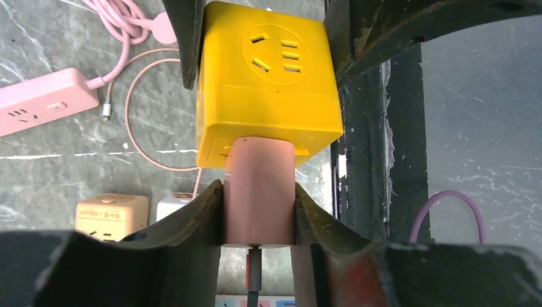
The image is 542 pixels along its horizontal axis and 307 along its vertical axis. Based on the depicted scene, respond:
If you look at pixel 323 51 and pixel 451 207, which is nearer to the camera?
pixel 323 51

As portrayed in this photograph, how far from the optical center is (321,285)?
0.062 m

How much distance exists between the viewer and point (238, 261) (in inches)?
13.62

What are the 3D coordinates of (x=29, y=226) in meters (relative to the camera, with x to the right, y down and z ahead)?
(-0.290, 0.085, 0.328)

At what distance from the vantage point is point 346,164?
13.95 inches

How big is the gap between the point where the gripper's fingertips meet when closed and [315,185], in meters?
0.214

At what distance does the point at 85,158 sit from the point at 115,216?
105mm

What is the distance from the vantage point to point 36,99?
0.941 feet

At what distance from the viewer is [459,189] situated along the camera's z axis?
0.362 metres

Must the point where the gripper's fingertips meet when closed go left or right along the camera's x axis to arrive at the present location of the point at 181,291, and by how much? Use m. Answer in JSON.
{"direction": "left", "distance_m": 0.017}

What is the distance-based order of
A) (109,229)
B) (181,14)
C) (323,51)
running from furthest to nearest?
(109,229)
(323,51)
(181,14)

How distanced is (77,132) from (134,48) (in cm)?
12.4

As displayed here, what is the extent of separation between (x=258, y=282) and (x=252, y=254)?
1.1cm

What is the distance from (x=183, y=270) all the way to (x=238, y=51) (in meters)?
0.082

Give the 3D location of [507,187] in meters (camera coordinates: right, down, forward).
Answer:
(0.319, 0.044, 0.367)

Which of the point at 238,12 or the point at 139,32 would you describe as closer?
the point at 238,12

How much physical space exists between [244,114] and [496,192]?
41.3 centimetres

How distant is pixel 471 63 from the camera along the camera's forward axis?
1.191 feet

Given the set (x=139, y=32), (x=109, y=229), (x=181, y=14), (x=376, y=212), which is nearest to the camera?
(x=181, y=14)

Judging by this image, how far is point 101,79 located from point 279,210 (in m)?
0.297

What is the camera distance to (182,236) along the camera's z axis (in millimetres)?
77

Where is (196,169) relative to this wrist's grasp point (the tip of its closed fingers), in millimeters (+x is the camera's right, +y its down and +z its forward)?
(-85, 1, 193)

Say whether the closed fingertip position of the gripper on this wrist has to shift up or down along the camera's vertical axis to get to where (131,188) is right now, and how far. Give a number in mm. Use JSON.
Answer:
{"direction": "down", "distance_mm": 23}

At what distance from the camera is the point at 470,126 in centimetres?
36.3

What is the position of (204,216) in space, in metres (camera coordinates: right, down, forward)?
(-0.023, 0.021, 0.096)

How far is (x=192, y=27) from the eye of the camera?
10.4 centimetres

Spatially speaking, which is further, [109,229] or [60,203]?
[60,203]
